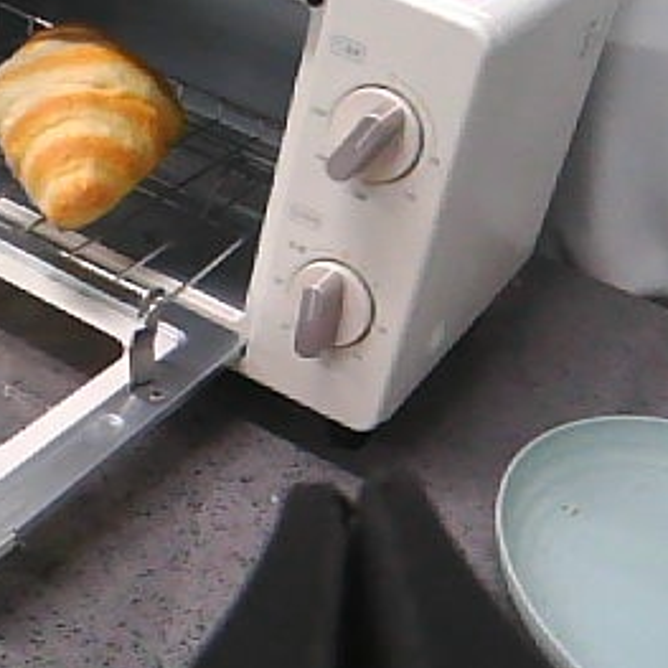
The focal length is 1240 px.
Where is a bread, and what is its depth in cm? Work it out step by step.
Location: (77, 113)
Opposite edges: (16, 176), (133, 59)
Apparent size = √((133 − 16)² + (176 − 59)²) = 165 px
Real size ≈ 7.1 cm
Distance from the camera = focal length × real size / apparent size = 1240 × 7.1 / 165 = 53.4 cm
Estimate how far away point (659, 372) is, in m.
0.663
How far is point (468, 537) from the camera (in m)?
0.507
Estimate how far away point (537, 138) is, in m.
0.554
